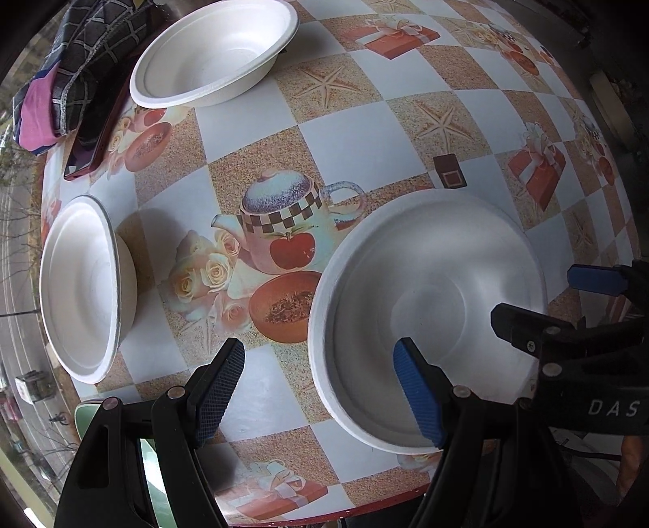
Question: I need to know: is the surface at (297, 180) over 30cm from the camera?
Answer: No

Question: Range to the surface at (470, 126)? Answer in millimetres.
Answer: 146mm

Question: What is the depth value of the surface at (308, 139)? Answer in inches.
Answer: 6.0in

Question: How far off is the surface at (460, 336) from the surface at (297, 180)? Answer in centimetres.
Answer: 14.8cm

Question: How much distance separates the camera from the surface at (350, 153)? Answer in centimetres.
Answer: 15.1cm

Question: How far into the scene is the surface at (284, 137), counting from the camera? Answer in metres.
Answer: 0.153m

